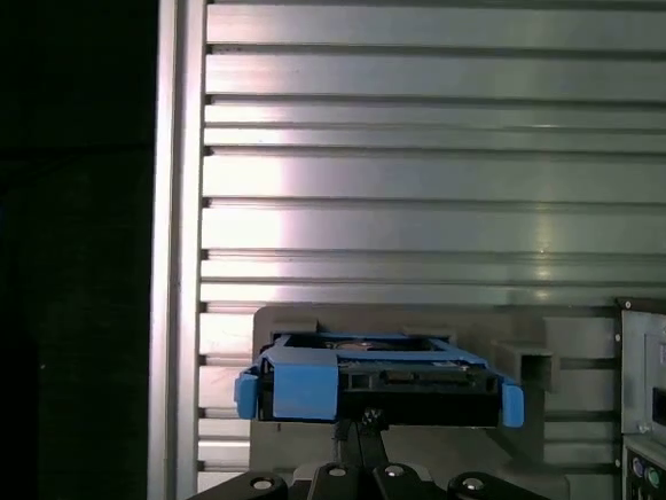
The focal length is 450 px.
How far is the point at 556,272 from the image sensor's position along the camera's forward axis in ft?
1.134

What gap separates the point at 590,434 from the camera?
33.8 cm

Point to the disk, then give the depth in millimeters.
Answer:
[382,377], 189 millimeters

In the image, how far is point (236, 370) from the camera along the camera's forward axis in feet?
1.109

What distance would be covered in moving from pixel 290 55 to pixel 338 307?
0.197 metres

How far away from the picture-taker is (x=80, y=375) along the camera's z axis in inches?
44.12

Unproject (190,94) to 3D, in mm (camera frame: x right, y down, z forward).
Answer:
(-109, -119, 350)

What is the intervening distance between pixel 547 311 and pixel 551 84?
175 millimetres

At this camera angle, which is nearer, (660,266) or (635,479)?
(635,479)

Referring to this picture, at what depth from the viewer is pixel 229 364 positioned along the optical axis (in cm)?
33.9

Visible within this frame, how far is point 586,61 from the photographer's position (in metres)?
0.353

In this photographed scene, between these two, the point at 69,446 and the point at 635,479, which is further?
the point at 69,446

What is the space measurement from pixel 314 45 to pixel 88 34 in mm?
1102

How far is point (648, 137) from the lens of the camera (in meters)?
0.352

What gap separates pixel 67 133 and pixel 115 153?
139 millimetres

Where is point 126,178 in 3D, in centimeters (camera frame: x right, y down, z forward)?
(-52.4, -18.2, 114.7)

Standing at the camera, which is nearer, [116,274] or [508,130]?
[508,130]

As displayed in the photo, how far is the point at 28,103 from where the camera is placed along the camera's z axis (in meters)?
1.166
